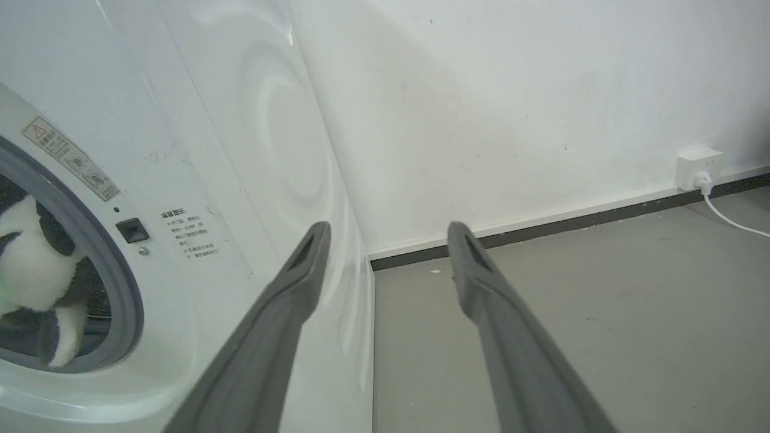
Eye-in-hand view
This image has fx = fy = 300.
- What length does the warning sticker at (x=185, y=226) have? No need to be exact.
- Approximately 5 centimetres.
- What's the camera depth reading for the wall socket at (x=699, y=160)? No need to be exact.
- Approximately 71 centimetres.
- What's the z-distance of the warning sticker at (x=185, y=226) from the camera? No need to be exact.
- Approximately 24 centimetres.
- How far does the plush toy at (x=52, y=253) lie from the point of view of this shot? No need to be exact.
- Approximately 27 centimetres.
